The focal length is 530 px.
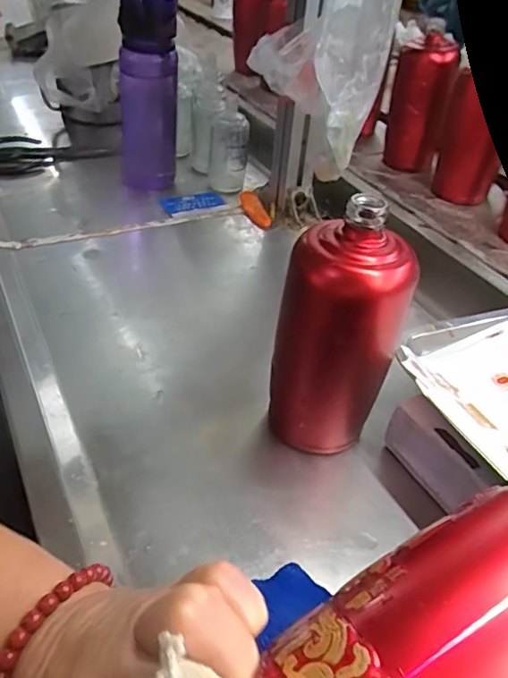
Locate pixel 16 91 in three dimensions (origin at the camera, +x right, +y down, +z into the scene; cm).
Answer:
(-51.3, -53.4, 114.7)

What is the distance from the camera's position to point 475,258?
597 mm

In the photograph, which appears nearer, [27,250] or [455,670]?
[455,670]

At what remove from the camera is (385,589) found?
0.694 ft

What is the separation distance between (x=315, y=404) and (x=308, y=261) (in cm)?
10.6

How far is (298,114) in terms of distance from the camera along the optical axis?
620mm

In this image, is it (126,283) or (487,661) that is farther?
(126,283)

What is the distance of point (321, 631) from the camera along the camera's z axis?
199mm

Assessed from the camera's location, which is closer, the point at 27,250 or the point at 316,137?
the point at 27,250

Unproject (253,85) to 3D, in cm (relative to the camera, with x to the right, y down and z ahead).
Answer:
(-0.1, -50.4, 105.6)

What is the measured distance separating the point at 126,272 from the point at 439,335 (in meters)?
0.358

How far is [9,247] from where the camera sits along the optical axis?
58.6cm

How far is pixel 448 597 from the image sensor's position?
0.209 metres

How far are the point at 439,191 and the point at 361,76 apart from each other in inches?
13.10

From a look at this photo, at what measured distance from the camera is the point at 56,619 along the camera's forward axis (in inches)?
8.64

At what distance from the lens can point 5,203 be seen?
683 millimetres

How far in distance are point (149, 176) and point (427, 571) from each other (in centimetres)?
64.9

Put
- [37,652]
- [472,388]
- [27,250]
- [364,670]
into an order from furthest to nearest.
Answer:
1. [27,250]
2. [472,388]
3. [37,652]
4. [364,670]

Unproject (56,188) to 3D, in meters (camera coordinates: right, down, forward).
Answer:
(-0.267, -0.204, 0.717)

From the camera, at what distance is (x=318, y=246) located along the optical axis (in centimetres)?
33.2

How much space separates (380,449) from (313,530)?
9.2 centimetres

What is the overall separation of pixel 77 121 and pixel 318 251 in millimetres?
722

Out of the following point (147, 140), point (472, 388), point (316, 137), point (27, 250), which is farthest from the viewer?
point (147, 140)
